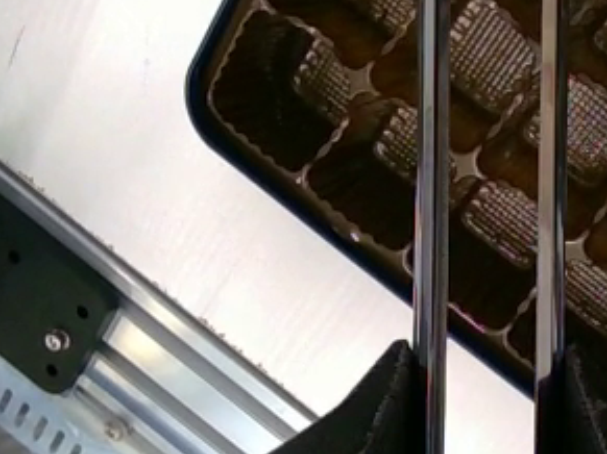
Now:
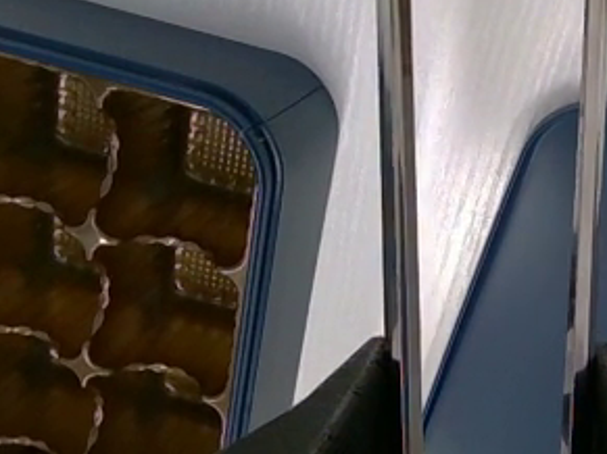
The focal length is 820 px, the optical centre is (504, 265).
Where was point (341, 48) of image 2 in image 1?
out of view
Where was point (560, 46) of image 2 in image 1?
out of view
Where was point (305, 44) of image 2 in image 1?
out of view
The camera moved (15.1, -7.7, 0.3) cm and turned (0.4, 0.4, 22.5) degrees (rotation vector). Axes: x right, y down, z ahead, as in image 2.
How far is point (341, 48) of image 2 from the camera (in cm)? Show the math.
In image 1: out of view, so can't triangulate
Depth by eye ≈ 24.4 cm
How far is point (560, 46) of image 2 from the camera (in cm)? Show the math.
In image 1: out of view, so can't triangulate
Depth by eye ≈ 23.8 cm
